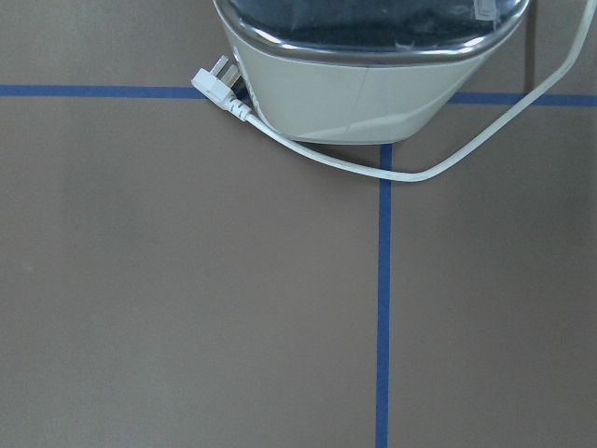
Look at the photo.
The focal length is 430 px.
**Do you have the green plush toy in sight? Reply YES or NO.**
NO

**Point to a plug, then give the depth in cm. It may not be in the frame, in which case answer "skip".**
(216, 83), 35.3 cm

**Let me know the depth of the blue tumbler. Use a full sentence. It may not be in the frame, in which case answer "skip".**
skip

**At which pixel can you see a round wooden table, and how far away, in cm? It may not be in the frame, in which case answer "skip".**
skip

